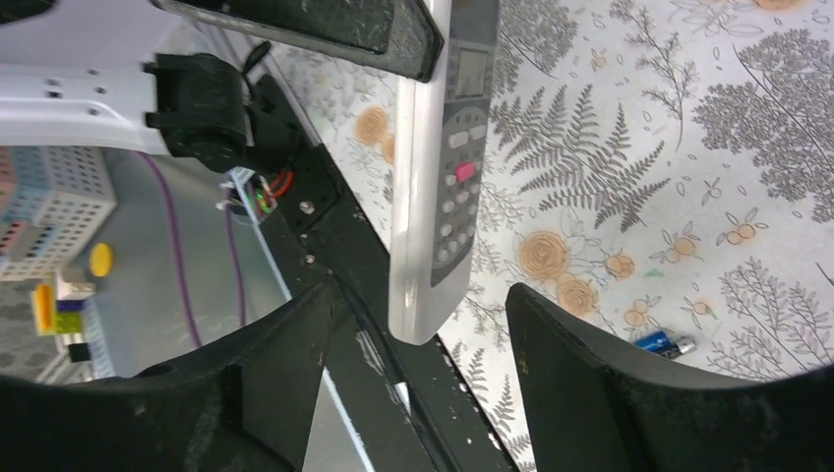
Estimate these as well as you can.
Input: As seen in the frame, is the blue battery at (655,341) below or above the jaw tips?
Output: Below
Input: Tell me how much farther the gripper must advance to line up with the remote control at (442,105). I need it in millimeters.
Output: 33 millimeters
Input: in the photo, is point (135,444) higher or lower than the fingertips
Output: Lower
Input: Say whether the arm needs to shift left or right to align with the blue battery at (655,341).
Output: Right
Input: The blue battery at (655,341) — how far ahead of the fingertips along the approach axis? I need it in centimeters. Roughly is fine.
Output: 5 centimeters
